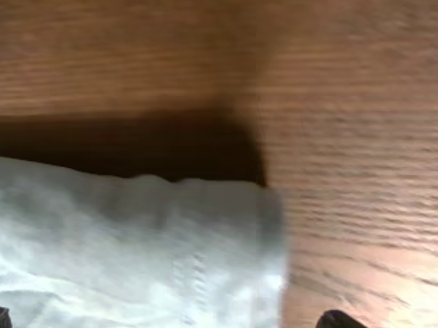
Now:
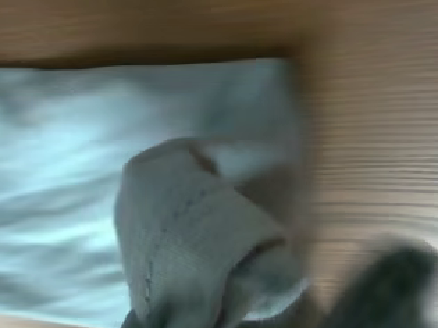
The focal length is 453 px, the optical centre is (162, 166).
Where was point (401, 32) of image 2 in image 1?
[217, 36]
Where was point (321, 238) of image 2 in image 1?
hidden
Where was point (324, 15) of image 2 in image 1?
[129, 10]
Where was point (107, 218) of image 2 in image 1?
out of view
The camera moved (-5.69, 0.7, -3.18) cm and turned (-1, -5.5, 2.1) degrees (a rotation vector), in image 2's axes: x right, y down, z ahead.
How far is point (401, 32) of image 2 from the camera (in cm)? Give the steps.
Same point in image 1: (217, 36)
Lens distortion: small
With the camera's turn undone = (217, 36) rotated by (1, 5.5, -2.1) degrees = (257, 22)
Parallax in x = 257 - 401 = -144 px
Pixels from centre = 257 - 162 = 95 px
Depth = (focal length * move right - pixels from centre * move ahead) / parallax = (453 * (-5.69) - 95 * (-3.18)) / (-144) = (-2577.57 - (-302.1)) / (-144) = -2275.47 / (-144) = 15.8 cm
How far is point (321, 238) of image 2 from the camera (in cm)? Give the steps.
Same point in image 1: hidden, so can't triangulate
Estimated depth ≈ 19.6 cm
